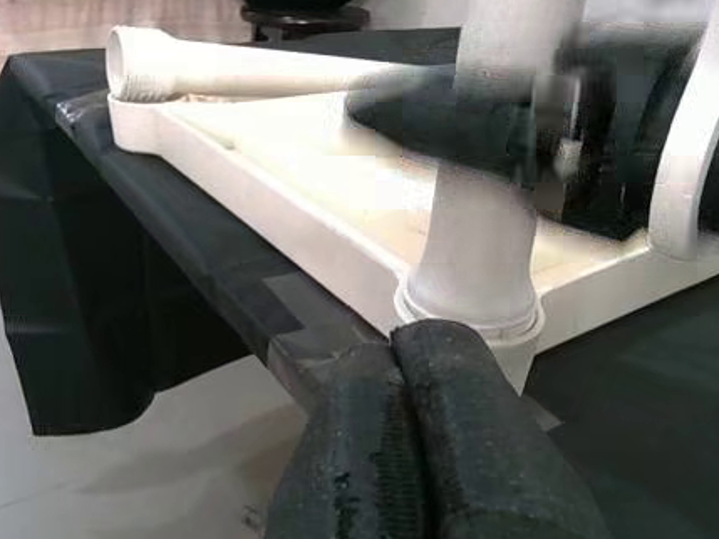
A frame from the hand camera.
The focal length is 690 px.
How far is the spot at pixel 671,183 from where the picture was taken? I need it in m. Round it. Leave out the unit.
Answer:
0.16
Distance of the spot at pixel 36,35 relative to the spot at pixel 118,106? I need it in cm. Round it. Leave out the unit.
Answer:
102
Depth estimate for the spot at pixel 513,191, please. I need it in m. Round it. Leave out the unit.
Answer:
0.21
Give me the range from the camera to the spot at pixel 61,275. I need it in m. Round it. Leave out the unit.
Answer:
0.81
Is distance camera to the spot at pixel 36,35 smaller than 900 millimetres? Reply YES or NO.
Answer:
NO
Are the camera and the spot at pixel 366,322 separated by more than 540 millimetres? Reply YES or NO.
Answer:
NO
